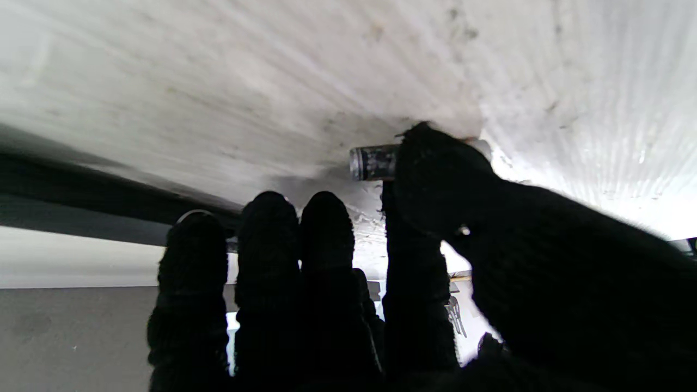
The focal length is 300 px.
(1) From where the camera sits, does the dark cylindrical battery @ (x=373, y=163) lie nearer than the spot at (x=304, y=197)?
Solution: yes
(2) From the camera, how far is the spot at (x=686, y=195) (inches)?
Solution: 7.9in
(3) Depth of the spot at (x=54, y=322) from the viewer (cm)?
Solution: 33.8cm
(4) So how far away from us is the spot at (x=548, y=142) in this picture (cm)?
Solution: 10.0cm
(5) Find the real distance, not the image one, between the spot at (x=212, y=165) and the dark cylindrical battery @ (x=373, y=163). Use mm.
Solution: 50mm
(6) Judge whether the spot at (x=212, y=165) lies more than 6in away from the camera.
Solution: no
